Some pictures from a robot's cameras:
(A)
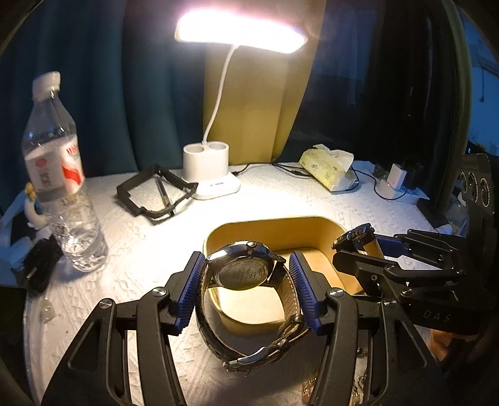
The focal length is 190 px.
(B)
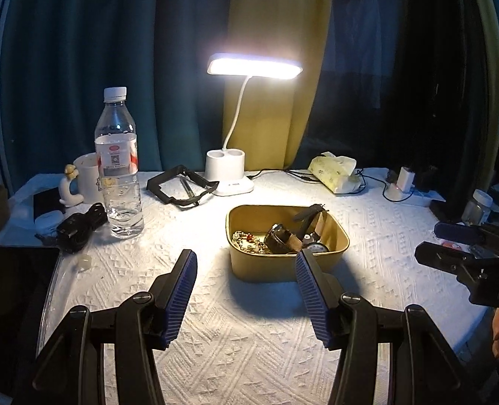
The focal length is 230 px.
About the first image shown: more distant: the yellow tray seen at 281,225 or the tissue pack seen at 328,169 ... The tissue pack.
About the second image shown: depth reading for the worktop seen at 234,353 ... 19.6 cm.
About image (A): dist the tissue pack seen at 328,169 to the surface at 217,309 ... 35.9 cm.
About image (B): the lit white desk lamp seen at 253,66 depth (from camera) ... 30.5 cm.
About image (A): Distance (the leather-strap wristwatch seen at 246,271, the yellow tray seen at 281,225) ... 11.4 cm.
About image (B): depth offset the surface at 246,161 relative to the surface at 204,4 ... 22.9 cm.
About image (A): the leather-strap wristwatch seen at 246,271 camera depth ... 11.3 cm.
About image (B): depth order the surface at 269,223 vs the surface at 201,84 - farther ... The surface at 201,84.
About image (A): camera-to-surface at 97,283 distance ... 15.9 cm.
